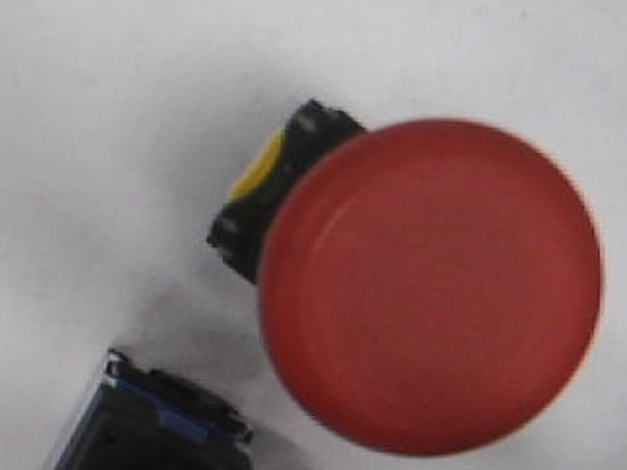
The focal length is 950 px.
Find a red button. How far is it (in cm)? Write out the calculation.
Pixel: (430, 262)
Endpoints: (260, 287), (600, 287)
Apparent size = 600 - 260 = 340 px
Actual size ~ 3.8 cm
Distance from the camera = focal length * actual size / apparent size = 950 * 3.8 / 340 = 10.6 cm
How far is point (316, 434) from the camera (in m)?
0.19
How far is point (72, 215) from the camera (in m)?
0.18
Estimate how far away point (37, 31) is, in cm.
17.0
